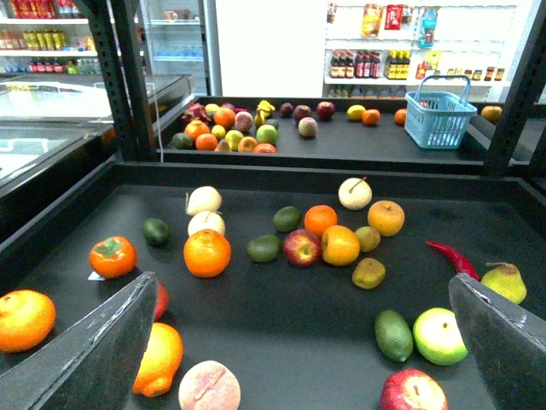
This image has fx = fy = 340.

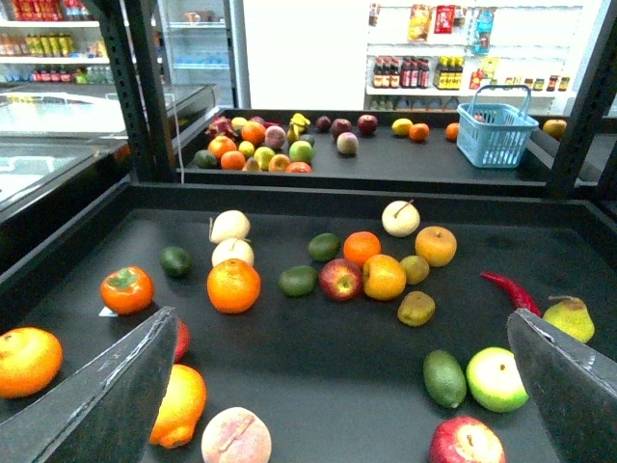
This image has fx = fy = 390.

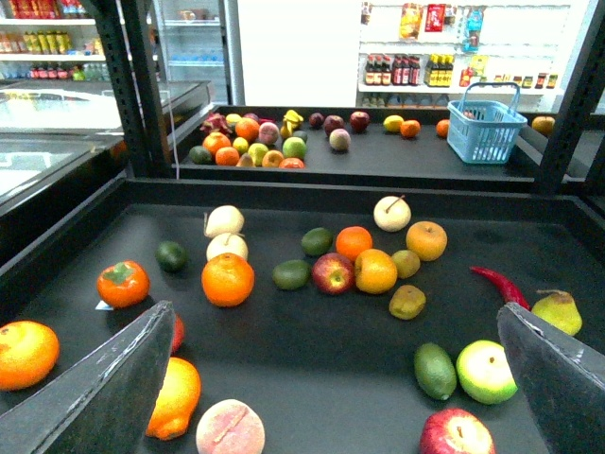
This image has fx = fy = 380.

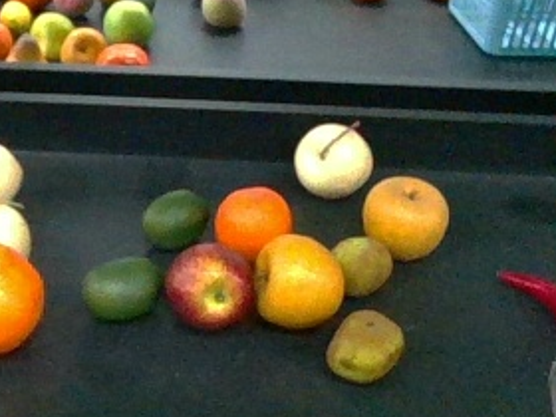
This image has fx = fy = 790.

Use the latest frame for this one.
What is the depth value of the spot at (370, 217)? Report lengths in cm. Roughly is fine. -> Around 87 cm.
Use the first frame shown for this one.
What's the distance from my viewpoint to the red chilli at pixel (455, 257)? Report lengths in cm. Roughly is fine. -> Around 73 cm.
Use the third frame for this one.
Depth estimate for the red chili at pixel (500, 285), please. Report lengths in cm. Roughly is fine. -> Around 73 cm.
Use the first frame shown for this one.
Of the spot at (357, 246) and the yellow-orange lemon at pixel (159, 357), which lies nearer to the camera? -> The yellow-orange lemon at pixel (159, 357).
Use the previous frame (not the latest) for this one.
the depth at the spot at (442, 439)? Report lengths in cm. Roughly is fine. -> Around 44 cm.
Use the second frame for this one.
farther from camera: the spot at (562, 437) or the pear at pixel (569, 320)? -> The pear at pixel (569, 320).
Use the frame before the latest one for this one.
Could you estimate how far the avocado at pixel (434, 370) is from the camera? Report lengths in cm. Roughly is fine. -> Around 54 cm.
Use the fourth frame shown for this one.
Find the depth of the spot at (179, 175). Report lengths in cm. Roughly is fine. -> Around 97 cm.
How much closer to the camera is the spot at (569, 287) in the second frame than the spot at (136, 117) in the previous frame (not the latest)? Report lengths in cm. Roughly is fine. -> 18 cm.
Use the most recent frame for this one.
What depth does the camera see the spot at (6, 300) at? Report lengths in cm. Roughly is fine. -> Around 66 cm.
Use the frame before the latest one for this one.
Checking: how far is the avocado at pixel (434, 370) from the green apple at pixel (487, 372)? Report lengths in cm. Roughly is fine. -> Around 7 cm.
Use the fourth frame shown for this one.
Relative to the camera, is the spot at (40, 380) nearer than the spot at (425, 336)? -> Yes.
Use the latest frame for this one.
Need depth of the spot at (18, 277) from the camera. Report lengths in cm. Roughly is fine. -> Around 67 cm.
